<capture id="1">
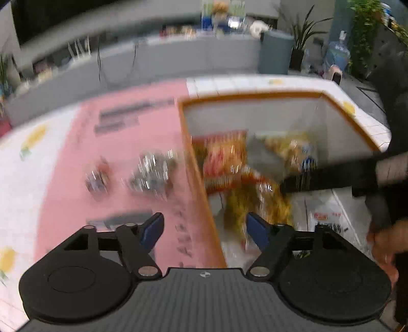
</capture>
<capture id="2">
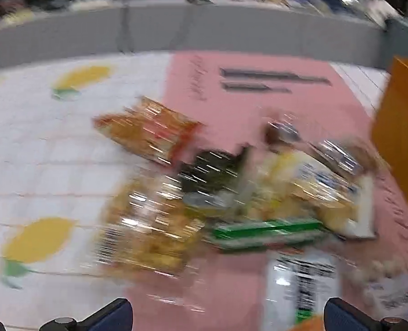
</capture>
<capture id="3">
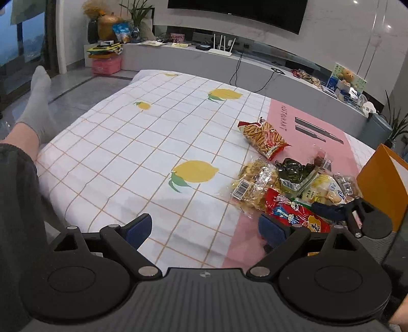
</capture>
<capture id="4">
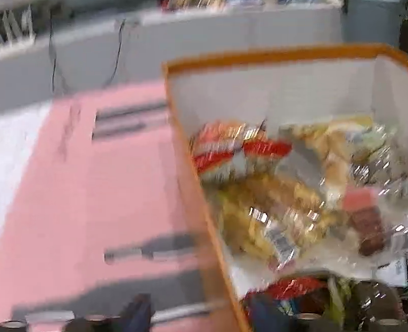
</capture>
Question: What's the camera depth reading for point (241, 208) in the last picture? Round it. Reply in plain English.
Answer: In camera coordinates, point (241, 208) in the last picture has a depth of 28cm.

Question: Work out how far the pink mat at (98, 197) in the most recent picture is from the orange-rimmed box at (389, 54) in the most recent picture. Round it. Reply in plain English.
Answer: The pink mat at (98, 197) in the most recent picture and the orange-rimmed box at (389, 54) in the most recent picture are 31cm apart.

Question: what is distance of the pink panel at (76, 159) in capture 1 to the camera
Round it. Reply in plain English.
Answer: Seen from the camera, the pink panel at (76, 159) in capture 1 lies at a depth of 30cm.

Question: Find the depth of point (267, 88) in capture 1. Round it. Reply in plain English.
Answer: From where the picture was taken, point (267, 88) in capture 1 is about 43cm away.

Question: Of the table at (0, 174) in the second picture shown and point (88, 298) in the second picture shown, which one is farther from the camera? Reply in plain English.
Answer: When point (88, 298) in the second picture shown and the table at (0, 174) in the second picture shown are compared by camera distance, the farther is the table at (0, 174) in the second picture shown.

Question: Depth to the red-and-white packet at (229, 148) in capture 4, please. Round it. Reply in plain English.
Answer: The z-distance from the camera to the red-and-white packet at (229, 148) in capture 4 is 28cm.

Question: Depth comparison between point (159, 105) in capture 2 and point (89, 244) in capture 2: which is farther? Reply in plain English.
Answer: Between point (159, 105) in capture 2 and point (89, 244) in capture 2, the greater distance from the camera belongs to point (159, 105) in capture 2.

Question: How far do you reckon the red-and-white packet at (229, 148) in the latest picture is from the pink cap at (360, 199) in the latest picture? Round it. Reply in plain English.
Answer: As the crow flies, the red-and-white packet at (229, 148) in the latest picture to the pink cap at (360, 199) in the latest picture is 10cm.

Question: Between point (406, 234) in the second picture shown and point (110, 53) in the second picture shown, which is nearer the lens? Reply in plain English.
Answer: For point (110, 53) in the second picture shown versus point (406, 234) in the second picture shown, closer to the camera is point (406, 234) in the second picture shown.

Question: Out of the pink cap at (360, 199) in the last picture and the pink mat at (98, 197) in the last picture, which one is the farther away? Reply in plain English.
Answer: Checking the pink cap at (360, 199) in the last picture against the pink mat at (98, 197) in the last picture, the farther from the camera turns out to be the pink mat.

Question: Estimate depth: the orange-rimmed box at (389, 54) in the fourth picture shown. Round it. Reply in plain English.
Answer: From the lens, the orange-rimmed box at (389, 54) in the fourth picture shown is about 31cm away.

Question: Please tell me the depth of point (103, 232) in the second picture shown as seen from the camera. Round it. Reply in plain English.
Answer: The image puts point (103, 232) in the second picture shown at a depth of 23cm.

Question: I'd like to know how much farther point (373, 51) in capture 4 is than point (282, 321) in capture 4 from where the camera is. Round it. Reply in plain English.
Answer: Seen from the camera, point (373, 51) in capture 4 lies further off than point (282, 321) in capture 4 by about 22cm.

